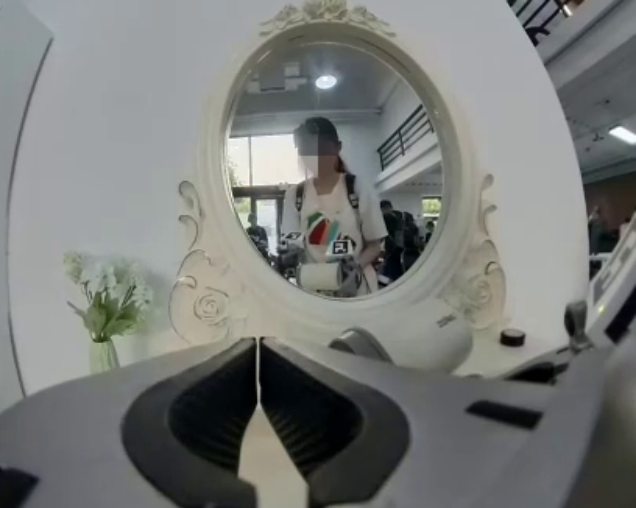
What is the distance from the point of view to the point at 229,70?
0.35 meters

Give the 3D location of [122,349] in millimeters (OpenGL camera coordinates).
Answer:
(-372, -212, -356)

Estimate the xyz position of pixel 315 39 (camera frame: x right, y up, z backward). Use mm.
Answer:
(24, 468, -402)

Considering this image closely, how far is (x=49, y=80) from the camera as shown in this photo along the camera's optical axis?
29.3cm

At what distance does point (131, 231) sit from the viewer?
353 millimetres

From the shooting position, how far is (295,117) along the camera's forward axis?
16.50 inches

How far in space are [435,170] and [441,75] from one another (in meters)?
0.21

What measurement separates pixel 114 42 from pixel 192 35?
264 millimetres

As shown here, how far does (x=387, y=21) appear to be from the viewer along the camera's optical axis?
1.275 ft

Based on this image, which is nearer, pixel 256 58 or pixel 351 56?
pixel 256 58

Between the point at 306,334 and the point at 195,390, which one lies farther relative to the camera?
the point at 306,334

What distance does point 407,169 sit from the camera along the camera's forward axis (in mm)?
463

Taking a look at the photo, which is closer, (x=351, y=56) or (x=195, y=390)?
(x=195, y=390)

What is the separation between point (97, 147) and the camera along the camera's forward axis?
33.2cm

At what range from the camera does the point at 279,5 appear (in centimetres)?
34.9

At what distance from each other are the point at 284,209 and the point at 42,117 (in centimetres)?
78.5

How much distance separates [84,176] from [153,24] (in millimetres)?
450

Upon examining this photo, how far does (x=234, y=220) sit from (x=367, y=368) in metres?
0.35

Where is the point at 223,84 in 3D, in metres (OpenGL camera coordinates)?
(-0.166, 0.326, -0.353)

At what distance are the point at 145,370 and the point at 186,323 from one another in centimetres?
36.3

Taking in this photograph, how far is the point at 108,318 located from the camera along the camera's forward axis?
0.929ft
